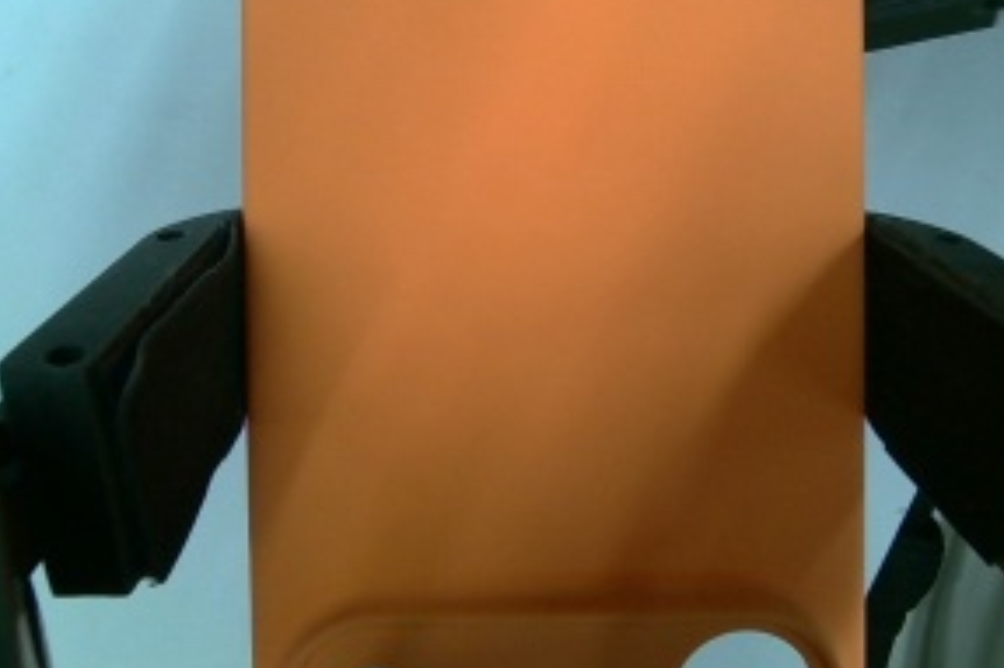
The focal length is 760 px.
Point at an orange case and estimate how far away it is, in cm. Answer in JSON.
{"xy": [554, 12], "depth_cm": 8.4}
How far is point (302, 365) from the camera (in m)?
0.084
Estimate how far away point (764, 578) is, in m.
0.085
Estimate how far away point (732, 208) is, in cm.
8.5
